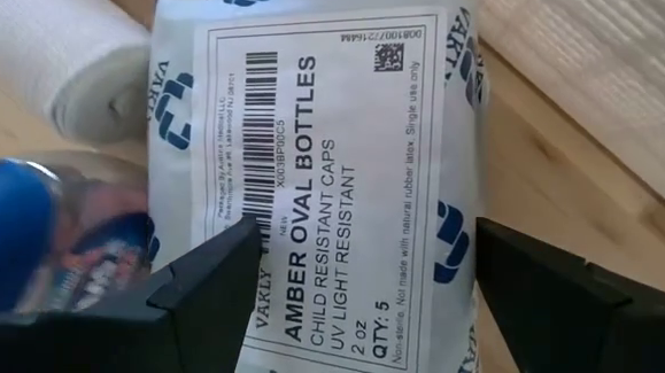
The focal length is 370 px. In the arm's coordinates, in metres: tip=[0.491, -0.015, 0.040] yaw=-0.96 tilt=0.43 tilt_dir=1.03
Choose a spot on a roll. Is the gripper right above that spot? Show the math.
Roll: pixel (60, 41)
Spot straight below the gripper: (370, 232)
Gap right in the picture ≈ -0.103 m
Gap up in the picture ≈ 0.062 m
Picture right, in the arm's axes = (cos(yaw), sin(yaw)) = (cos(-0.96), sin(-0.96)) = (0.574, -0.819)
Picture up, in the arm's axes = (-sin(yaw), cos(yaw)) = (0.819, 0.574)
Move = gap right · picture right + gap up · picture up = -0.103 · (0.574, -0.819) + 0.062 · (0.819, 0.574) = (-0.008, 0.120) m
Target = tip + move = (0.491, -0.015) + (-0.008, 0.120) = (0.483, 0.105) m
Distance to move = √((-0.008)² + 0.120²) = 0.120 m
Lined up (within 0.02 m)? 0.120 ≥ 0.02, so no
